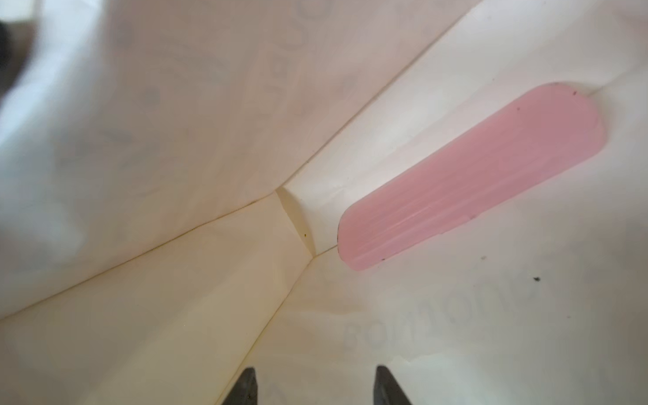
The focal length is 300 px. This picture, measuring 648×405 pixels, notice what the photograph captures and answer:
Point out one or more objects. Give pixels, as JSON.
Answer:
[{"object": "long pink pencil case", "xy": [475, 173]}]

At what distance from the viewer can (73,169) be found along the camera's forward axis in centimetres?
12.4

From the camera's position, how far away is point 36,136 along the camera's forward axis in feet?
0.348

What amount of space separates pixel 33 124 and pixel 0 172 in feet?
0.071

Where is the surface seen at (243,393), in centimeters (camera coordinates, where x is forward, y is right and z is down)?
(7.7, -2.2, 4.8)

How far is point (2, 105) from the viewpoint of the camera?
9.6 cm

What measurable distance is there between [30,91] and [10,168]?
0.097 ft

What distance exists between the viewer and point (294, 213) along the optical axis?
0.349 meters

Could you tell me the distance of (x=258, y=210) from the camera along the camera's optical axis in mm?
309

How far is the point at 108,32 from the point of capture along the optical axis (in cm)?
10.4

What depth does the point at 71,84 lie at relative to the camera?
0.105 meters

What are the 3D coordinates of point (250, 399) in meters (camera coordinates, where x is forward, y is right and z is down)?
(0.080, -0.021, 0.052)

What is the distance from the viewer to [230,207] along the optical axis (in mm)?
269

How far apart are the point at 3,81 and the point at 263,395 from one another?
223 mm

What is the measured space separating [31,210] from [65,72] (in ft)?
0.197
